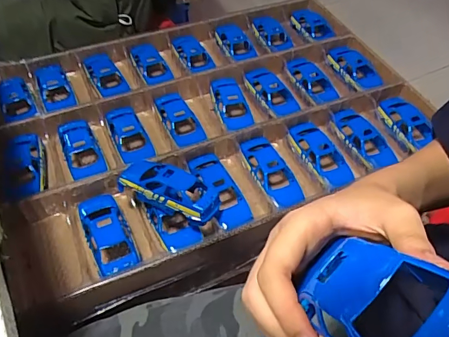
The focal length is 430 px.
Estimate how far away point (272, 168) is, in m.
0.586
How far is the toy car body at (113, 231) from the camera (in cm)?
52.2
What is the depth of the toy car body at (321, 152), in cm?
62.6
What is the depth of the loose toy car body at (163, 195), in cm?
53.8
